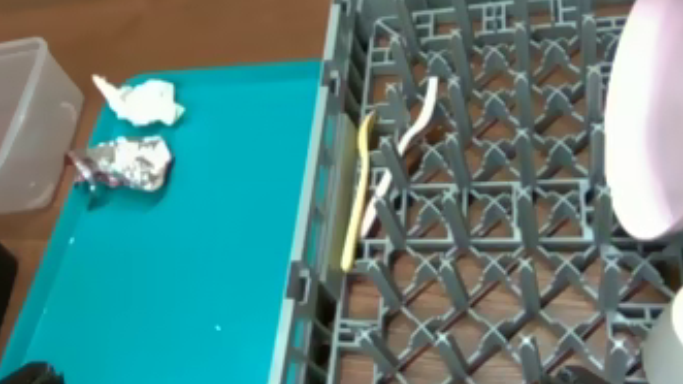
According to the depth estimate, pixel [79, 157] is 69 cm from the camera.
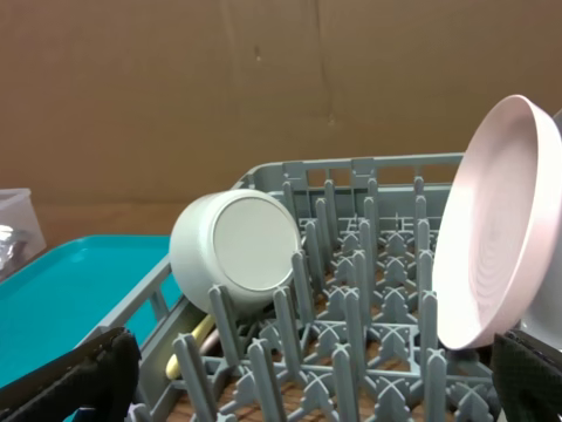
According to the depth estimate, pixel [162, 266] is 32 cm from the camera.
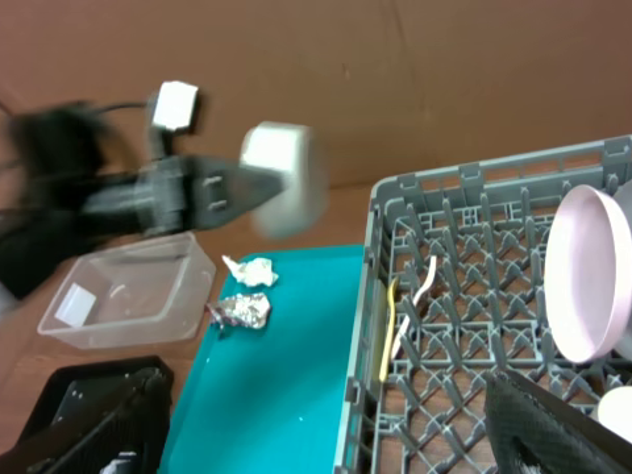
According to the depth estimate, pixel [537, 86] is 61 cm from the camera.
